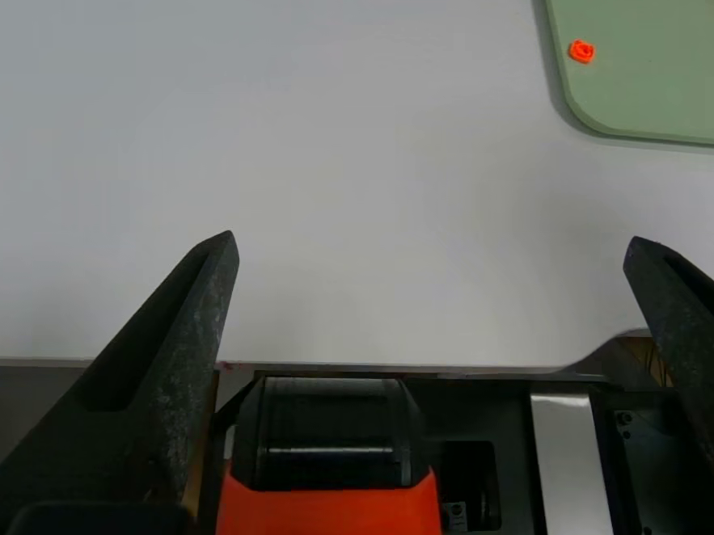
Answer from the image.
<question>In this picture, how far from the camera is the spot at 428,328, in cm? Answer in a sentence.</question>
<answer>Looking through the camera, the spot at 428,328 is about 29.7 cm away.</answer>
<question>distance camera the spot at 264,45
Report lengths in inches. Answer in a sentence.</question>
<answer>The spot at 264,45 lies at roughly 14.8 in from the camera.</answer>
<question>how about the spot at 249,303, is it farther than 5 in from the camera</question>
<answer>Yes.</answer>
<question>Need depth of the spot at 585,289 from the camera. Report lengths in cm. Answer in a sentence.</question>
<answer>The z-distance from the camera to the spot at 585,289 is 31.5 cm.</answer>
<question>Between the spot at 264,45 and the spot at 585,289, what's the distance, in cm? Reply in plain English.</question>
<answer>Straight-line distance, the spot at 264,45 to the spot at 585,289: 27.7 cm.</answer>
